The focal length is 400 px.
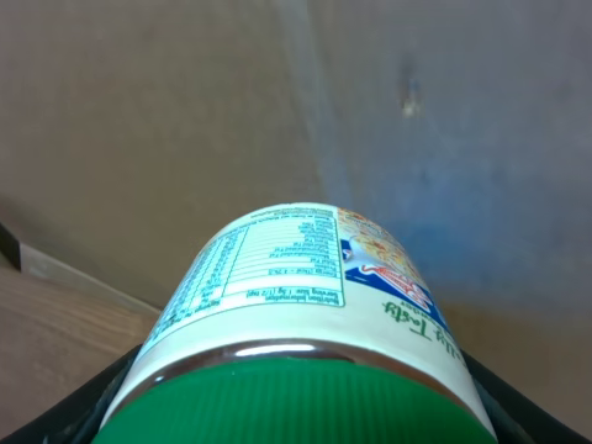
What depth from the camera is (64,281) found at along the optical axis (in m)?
0.502

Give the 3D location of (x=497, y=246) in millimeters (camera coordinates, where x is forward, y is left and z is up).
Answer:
(159, -81, -10)

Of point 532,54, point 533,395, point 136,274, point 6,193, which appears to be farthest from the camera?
point 6,193

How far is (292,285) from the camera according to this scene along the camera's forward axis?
7.4cm

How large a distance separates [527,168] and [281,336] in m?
0.112

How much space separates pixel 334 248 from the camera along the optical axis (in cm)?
8.6

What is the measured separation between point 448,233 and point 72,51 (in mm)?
208

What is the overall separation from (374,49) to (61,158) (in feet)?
0.903

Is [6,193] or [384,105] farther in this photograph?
[6,193]

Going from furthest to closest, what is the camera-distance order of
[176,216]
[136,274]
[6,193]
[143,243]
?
[6,193] → [136,274] → [143,243] → [176,216]

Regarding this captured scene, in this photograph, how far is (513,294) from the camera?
17.2cm

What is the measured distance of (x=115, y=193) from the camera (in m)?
0.297

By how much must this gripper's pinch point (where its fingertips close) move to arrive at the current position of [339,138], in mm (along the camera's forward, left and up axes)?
(67, -16, 68)

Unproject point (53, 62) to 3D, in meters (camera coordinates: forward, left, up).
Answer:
(0.225, 0.136, 0.090)

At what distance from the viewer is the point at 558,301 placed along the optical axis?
163mm

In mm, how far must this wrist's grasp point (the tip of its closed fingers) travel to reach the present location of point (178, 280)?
277

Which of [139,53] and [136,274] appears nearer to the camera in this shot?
[139,53]

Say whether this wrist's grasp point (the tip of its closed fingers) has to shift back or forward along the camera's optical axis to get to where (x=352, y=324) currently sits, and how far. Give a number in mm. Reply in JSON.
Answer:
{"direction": "back", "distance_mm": 28}

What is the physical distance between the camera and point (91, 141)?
0.866 ft

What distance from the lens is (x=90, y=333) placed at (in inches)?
16.40

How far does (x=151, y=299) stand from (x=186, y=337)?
383mm

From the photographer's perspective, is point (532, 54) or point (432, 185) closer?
point (532, 54)

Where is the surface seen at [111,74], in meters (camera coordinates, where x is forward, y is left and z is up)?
(0.205, 0.094, 0.075)

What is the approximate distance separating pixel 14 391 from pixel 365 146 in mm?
417

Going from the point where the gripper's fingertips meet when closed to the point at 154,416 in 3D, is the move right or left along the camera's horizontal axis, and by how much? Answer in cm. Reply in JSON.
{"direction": "left", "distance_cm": 2.2}

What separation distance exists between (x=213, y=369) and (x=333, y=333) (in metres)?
0.019

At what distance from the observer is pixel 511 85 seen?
0.118 meters
